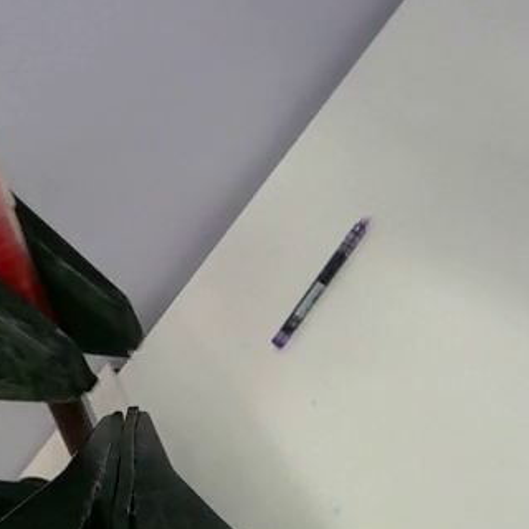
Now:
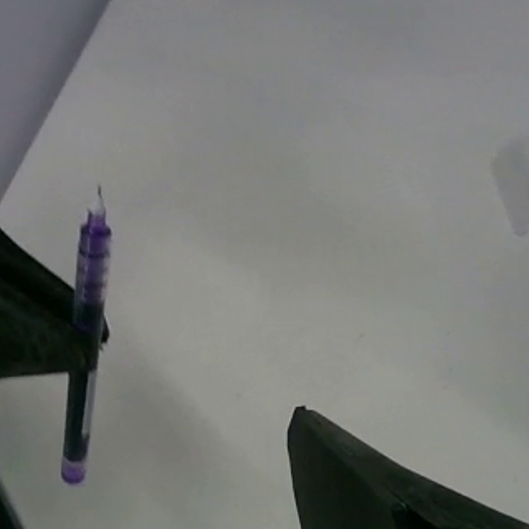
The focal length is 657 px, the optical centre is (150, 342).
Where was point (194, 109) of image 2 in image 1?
[463, 191]
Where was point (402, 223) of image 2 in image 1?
out of view
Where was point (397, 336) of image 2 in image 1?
out of view
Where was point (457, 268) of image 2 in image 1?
out of view
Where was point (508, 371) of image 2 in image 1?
out of view
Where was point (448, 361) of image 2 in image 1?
out of view
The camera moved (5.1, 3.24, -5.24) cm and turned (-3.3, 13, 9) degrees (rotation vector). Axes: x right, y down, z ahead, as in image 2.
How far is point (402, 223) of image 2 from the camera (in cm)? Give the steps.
Match in image 1: out of view, so can't triangulate
Estimated depth ≈ 33.7 cm
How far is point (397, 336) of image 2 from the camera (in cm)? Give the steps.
Match in image 1: out of view, so can't triangulate
Estimated depth ≈ 32.0 cm
